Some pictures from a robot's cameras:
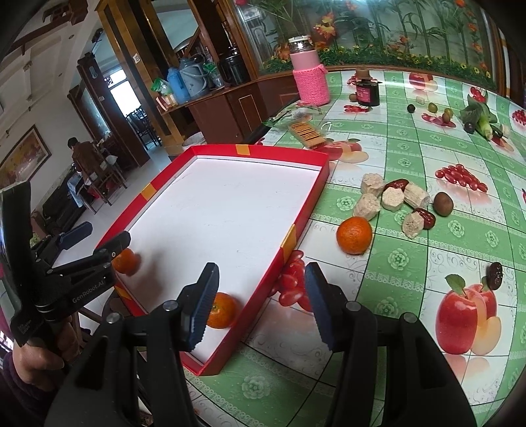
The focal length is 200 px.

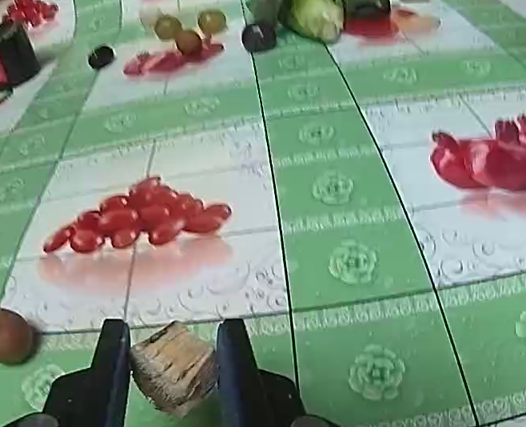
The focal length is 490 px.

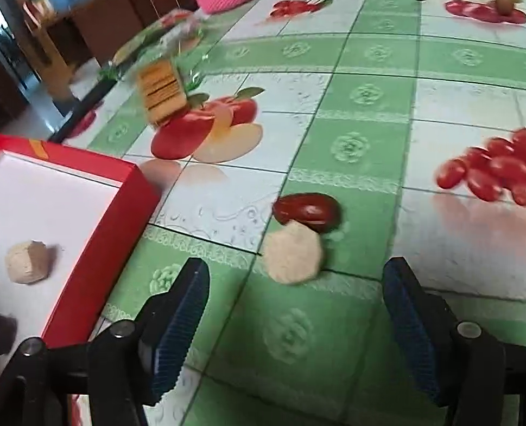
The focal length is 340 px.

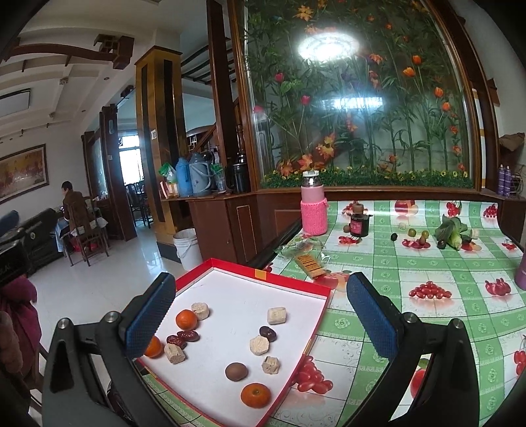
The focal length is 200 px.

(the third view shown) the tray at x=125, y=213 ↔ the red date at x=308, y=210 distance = 9.5 cm
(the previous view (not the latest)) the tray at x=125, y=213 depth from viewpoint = 16.6 cm
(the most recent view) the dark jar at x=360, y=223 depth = 51.6 cm
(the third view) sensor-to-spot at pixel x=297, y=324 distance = 12.8 cm
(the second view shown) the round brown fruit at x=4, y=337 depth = 17.1 cm
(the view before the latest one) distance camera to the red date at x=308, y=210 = 14.2 cm
